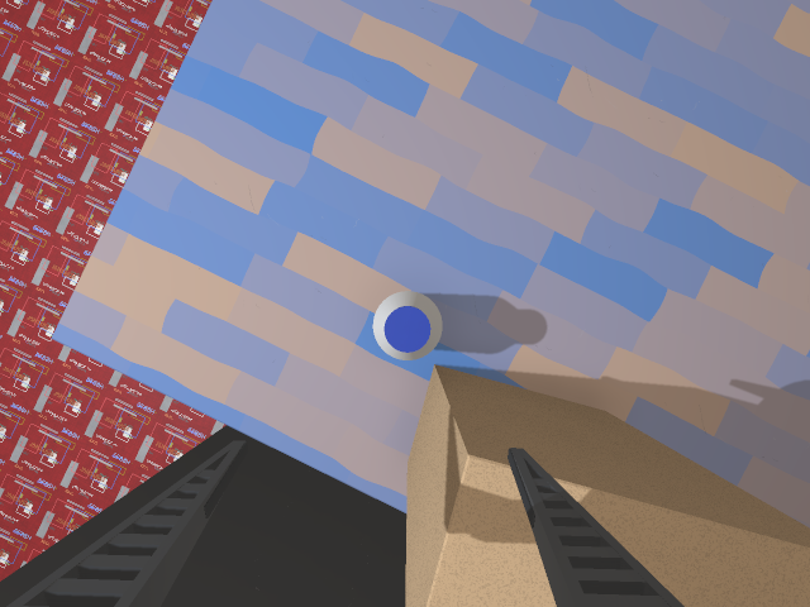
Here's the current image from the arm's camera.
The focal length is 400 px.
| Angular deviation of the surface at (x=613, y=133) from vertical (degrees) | 90 |
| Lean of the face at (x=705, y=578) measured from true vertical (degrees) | 90 |
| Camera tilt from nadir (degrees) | 1 |
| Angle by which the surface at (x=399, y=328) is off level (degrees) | 0 |
